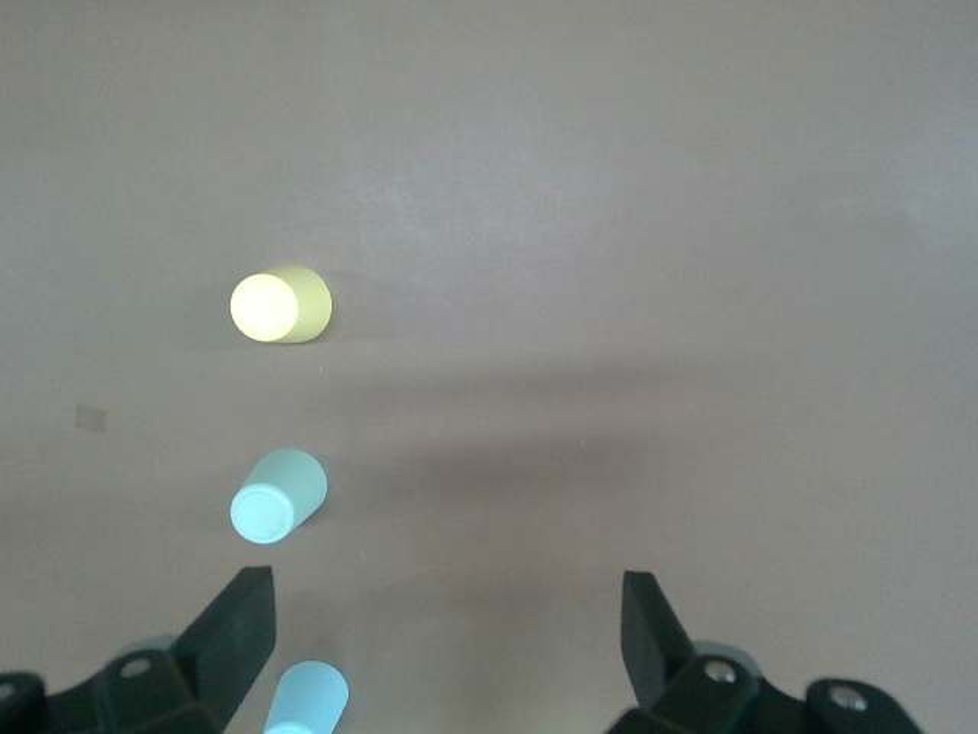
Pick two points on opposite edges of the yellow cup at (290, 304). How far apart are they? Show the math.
Actual size ≈ 9.3 cm
Edge pixels: (231, 304), (330, 304)
Size in pixels = 330 - 231 = 99 px
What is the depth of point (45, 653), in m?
0.618
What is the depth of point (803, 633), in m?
0.631
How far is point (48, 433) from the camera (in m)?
0.587
